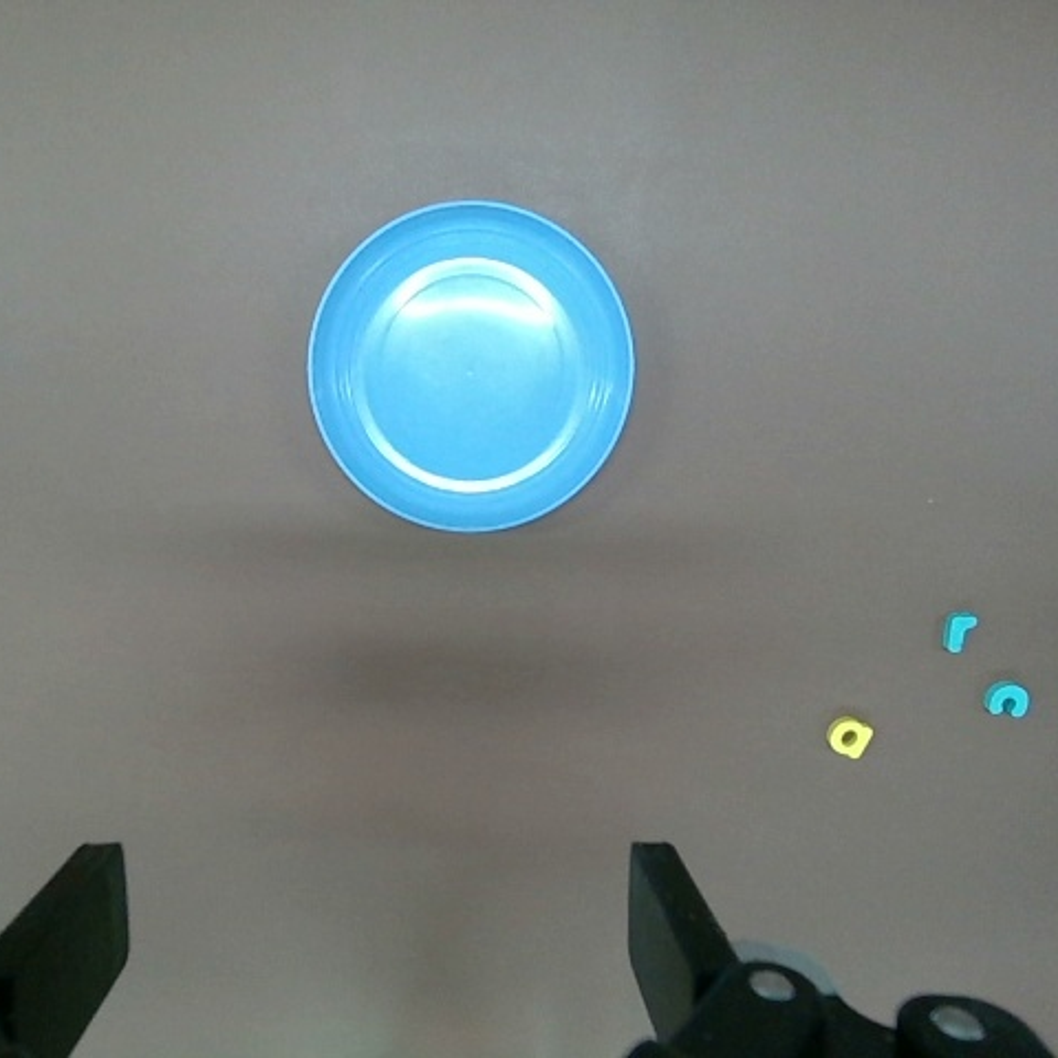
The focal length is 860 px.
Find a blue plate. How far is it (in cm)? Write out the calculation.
Location: (468, 340)
Opposite edges: (471, 201), (471, 530)
Size in pixels = 530 - 201 = 329 px
True size ≈ 19.8 cm
Distance = focal length × true size / size in pixels = 860 × 19.8 / 329 = 51.8 cm
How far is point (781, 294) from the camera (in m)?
0.521
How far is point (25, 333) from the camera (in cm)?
55.2
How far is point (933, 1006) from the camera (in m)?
0.098
